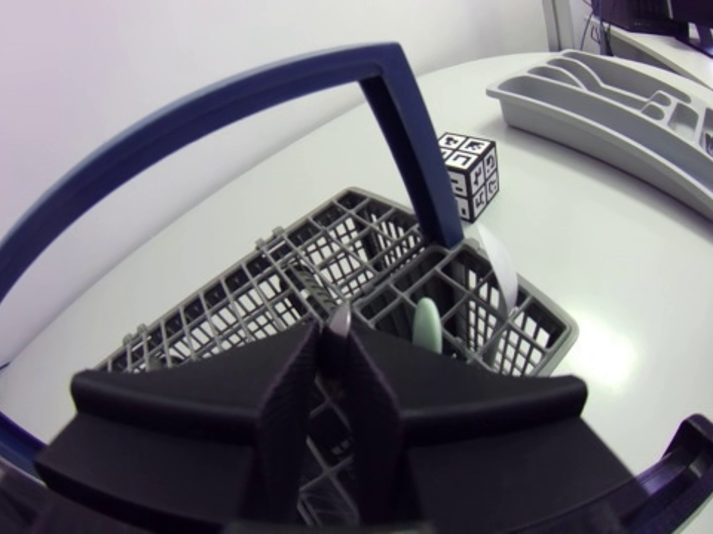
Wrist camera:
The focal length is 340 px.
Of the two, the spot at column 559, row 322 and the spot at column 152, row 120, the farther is the spot at column 559, row 322.
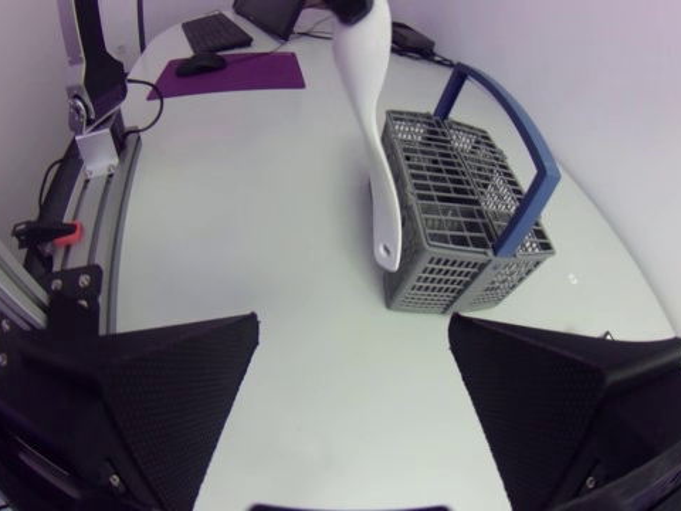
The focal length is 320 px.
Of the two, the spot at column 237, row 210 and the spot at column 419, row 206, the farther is the spot at column 237, row 210.
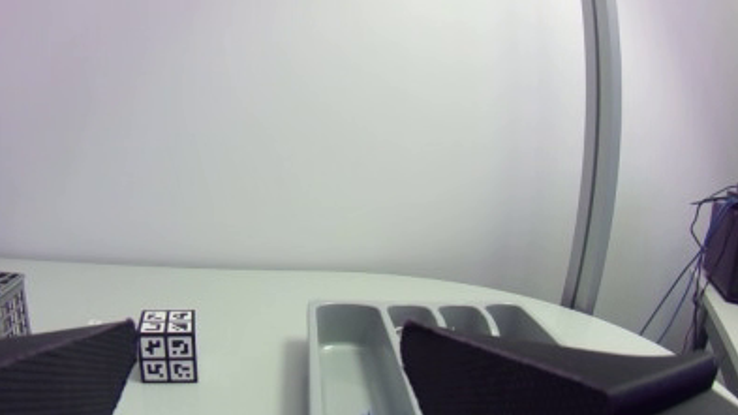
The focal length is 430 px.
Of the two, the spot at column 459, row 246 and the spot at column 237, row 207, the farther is the spot at column 459, row 246.
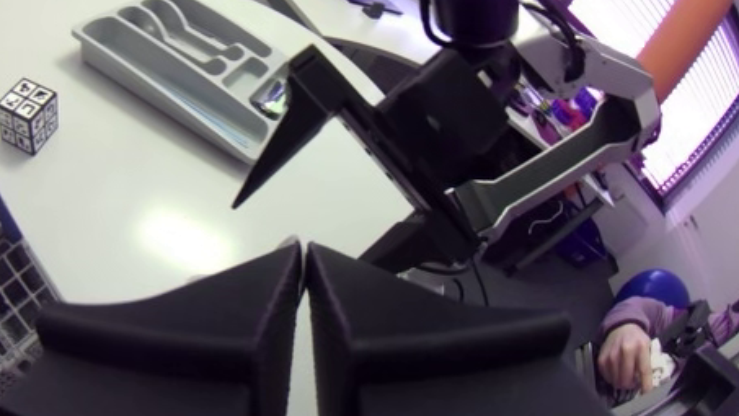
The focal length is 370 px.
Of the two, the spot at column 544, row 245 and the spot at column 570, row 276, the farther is the spot at column 570, row 276.
